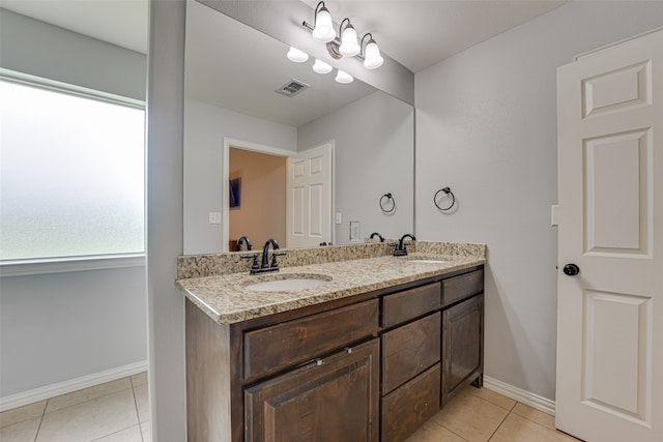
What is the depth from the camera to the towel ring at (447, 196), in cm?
208.6
